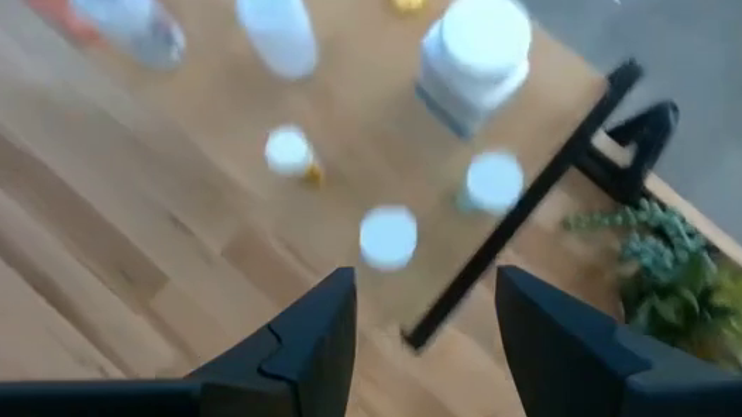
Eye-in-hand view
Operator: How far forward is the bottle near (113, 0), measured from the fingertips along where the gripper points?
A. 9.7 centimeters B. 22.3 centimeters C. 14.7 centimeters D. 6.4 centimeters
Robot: C
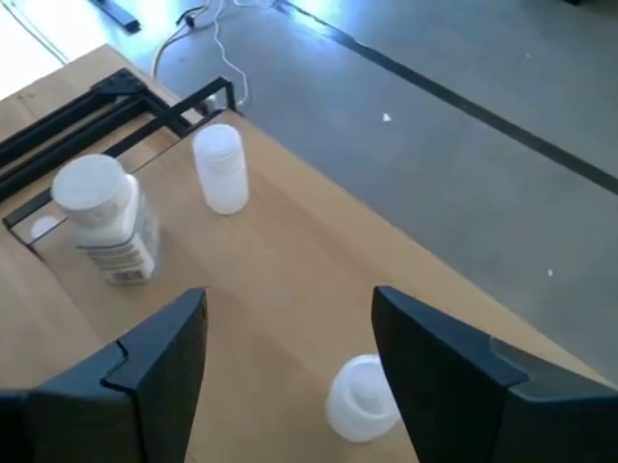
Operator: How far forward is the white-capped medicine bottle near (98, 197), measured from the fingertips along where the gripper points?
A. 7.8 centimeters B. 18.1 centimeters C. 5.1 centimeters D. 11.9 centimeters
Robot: D
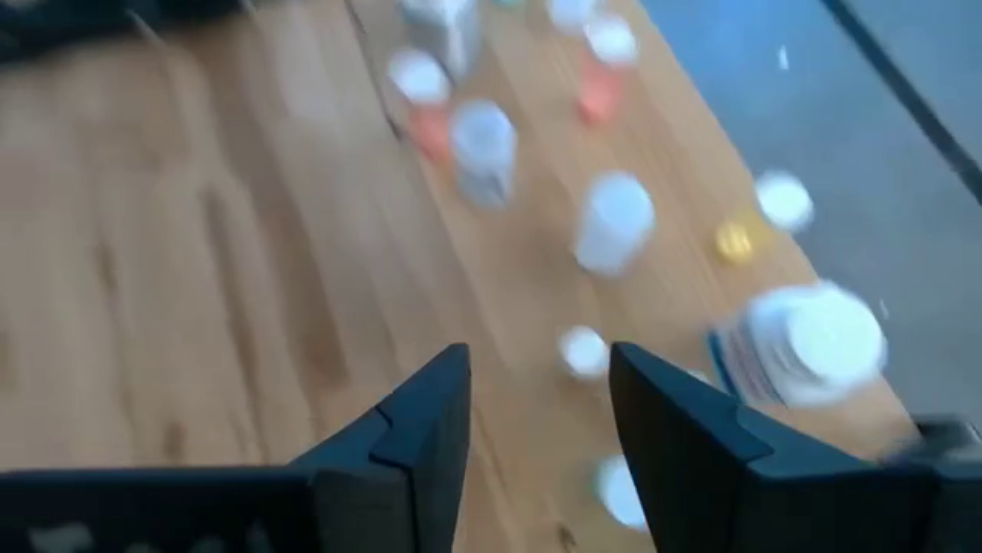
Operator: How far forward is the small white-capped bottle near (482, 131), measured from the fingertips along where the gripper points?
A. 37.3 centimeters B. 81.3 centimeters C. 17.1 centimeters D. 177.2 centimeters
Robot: C
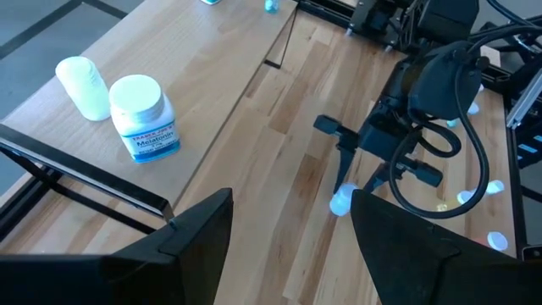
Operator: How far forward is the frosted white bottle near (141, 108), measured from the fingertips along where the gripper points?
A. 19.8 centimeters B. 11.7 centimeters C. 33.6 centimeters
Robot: B
